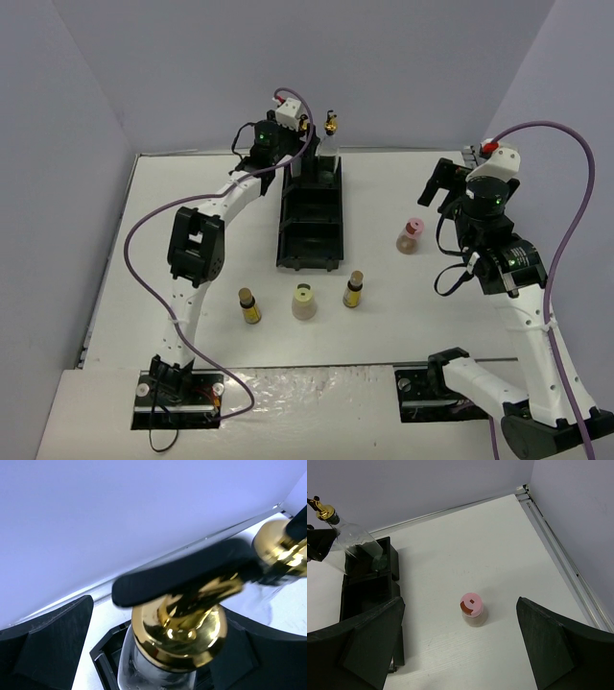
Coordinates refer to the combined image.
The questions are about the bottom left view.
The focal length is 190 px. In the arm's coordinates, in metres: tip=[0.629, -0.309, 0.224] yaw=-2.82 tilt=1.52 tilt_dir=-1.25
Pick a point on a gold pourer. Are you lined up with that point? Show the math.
Gold pourer: pixel (273, 546)
Where the gripper would land if lowered vertically: (138, 658)
Gap right in the picture: about 0.058 m
Gap up in the picture: about -0.010 m (as if seen from straight overhead; perspective puts the point's pixel above the landing spot)
Picture right, in the arm's axes = (cos(yaw), sin(yaw)) = (cos(-2.82), sin(-2.82)) = (-0.949, -0.316)
Picture up, in the arm's axes = (-sin(yaw), cos(yaw)) = (0.316, -0.949)
Move = gap right * picture right + gap up * picture up = 0.058 * (-0.949, -0.316) + (-0.010) * (0.316, -0.949) = (-0.058, -0.009) m
Goal = tip + move = (0.629, -0.309) + (-0.058, -0.009) = (0.571, -0.318) m
Distance to move = sqrt((-0.058)^2 + (-0.009)^2) = 0.059 m
Lined up (within 0.02 m)? 0.059 >= 0.02, so no
